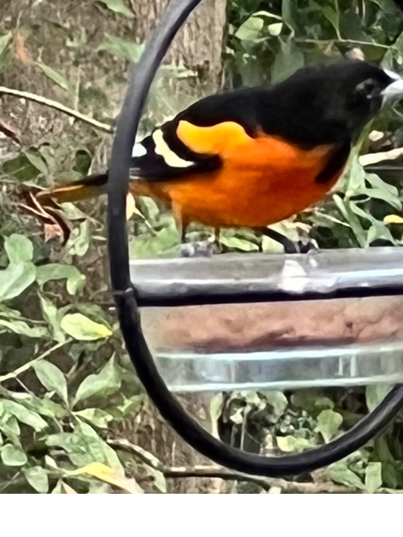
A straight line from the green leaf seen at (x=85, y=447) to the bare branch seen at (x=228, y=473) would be 0.081 m long.
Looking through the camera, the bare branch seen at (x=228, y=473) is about 0.583 m away.
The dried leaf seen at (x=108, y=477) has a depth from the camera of 0.581 m.
